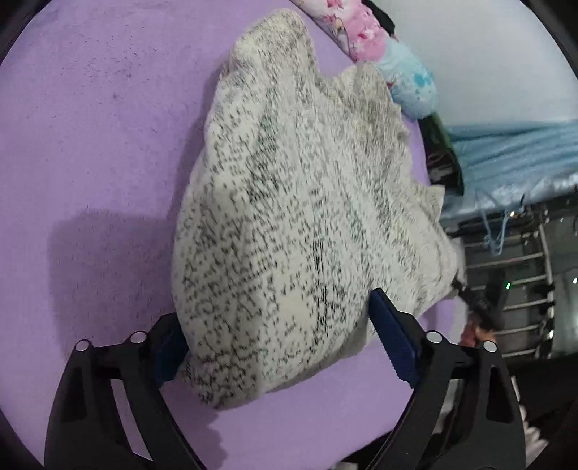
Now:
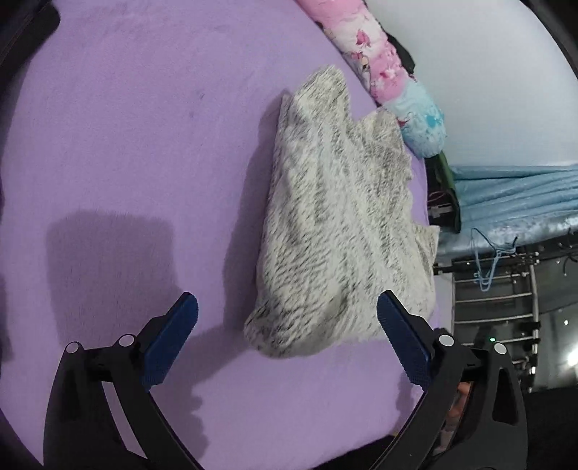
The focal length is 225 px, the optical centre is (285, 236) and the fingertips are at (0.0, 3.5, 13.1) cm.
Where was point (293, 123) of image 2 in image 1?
[233, 70]
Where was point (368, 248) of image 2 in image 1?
[358, 225]
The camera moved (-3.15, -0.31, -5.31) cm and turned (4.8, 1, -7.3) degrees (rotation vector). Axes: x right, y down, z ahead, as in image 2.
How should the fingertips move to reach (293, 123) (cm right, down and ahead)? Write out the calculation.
Match in image 1: (233, 70)
Lens distortion: too large to triangulate
Estimated depth ≈ 17.5 cm
Right of the camera ≈ 0.7 cm
Down from the camera ≈ -9.7 cm
From the fingertips = (right, down, depth) - fingertips = (0.7, -9.7, 17.5) - (0.0, 3.5, 13.1) = (0.7, -13.2, 4.4) cm
Between the fingers? no
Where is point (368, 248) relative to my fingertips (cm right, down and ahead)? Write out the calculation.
Match in image 1: (358, 225)
Lens distortion: too large to triangulate
Estimated depth ≈ 19.1 cm
Right of the camera ≈ 7.4 cm
Down from the camera ≈ 1.0 cm
From the fingertips = (right, down, depth) - fingertips = (7.4, 1.0, 19.1) - (0.0, 3.5, 13.1) = (7.4, -2.5, 6.0) cm
Between the fingers? no
